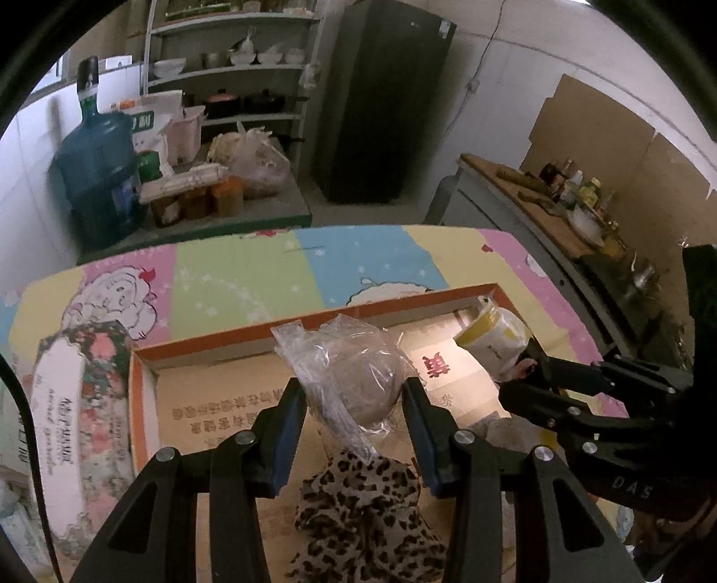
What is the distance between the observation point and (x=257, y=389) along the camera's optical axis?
6.43 inches

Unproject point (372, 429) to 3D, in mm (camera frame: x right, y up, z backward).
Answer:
(7, -47, -105)

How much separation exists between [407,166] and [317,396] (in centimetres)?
197.9

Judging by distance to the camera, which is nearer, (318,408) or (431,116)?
(318,408)

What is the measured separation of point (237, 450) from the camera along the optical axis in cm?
6.9

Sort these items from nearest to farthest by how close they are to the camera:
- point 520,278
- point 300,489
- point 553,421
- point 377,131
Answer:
point 553,421 < point 300,489 < point 520,278 < point 377,131

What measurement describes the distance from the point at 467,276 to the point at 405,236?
0.09 meters

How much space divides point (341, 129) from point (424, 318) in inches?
61.69

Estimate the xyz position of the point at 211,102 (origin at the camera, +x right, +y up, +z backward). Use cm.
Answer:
(-83.2, 121.8, -107.2)

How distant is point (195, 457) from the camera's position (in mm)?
67

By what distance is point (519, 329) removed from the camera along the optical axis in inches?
5.04

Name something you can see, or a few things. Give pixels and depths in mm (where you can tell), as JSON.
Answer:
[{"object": "orange-rimmed cardboard tray", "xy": [251, 345], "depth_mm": 167}, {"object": "flowered box", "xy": [67, 426]}, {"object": "pastel cartoon tablecloth", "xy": [251, 278], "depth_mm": 223}, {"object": "blue water jug", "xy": [99, 171]}, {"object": "counter", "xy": [541, 217], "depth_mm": 672}, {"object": "leopard-print cloth", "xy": [363, 511], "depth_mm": 111}]

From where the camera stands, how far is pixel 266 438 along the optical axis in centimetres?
7.7

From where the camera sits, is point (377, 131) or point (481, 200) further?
point (377, 131)

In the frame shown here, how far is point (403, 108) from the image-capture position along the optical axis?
1.33 m

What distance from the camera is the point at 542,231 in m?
0.64

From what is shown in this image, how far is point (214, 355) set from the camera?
15.9 centimetres

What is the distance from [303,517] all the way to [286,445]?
0.07 m
